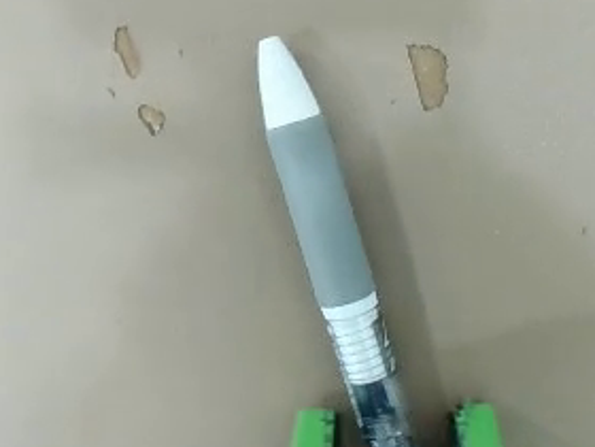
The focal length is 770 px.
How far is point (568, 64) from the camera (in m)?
0.14
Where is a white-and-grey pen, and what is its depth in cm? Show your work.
Pixel: (296, 128)
Edges: (335, 353), (388, 337)
Span in pixels = √((388 − 335)² + (353 − 337)²) = 55 px
Physical span ≈ 1.0 cm
Depth = focal length × physical span / span in pixels = 770 × 1.0 / 55 = 14.0 cm
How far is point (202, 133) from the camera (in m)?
0.14
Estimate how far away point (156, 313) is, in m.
0.15
